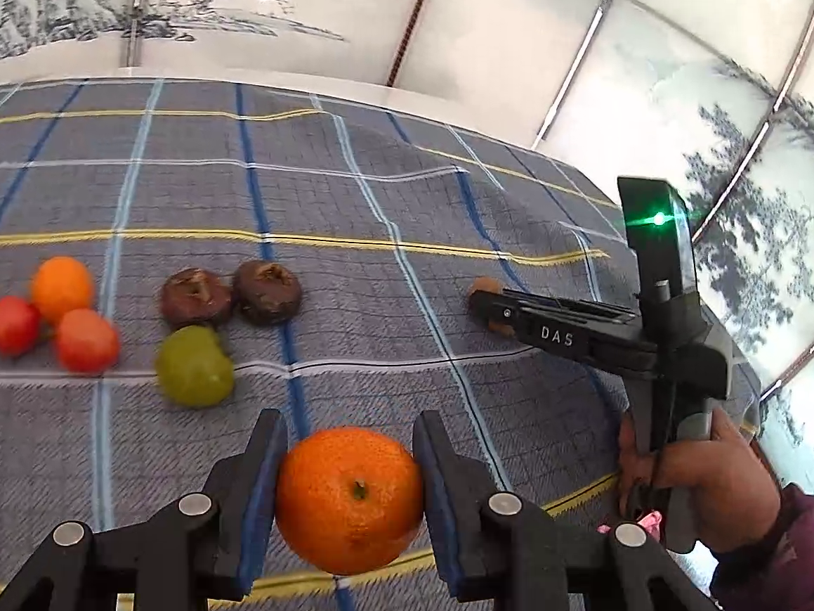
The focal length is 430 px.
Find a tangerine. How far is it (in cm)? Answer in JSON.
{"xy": [348, 489], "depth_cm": 8.7}
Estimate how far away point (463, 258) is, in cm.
35.2
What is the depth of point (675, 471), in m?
0.173
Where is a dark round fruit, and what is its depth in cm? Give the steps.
Pixel: (266, 289)
Edge pixels: (234, 292), (301, 292)
Span in the image = 301 - 234 = 67 px
Physical span: about 3.8 cm
Depth = focal length * physical span / span in the image = 430 * 3.8 / 67 = 24.4 cm
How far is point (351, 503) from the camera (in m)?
0.085
